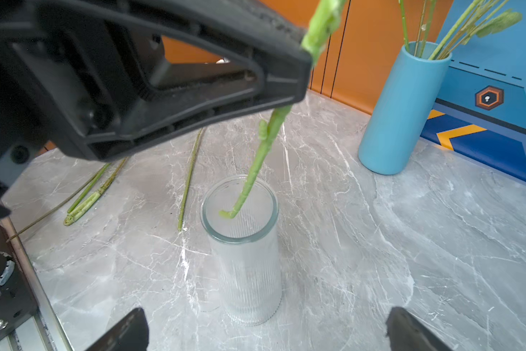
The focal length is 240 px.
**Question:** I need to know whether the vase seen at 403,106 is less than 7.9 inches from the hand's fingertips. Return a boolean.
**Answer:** false

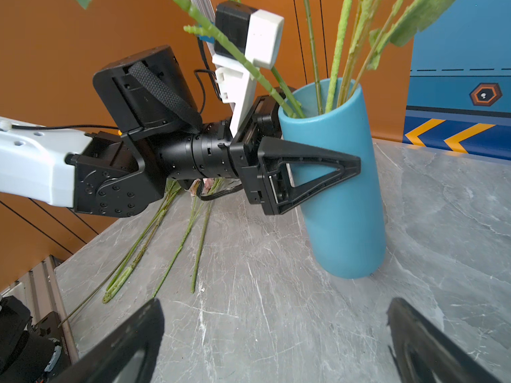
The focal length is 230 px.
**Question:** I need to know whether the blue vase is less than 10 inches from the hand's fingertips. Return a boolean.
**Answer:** true

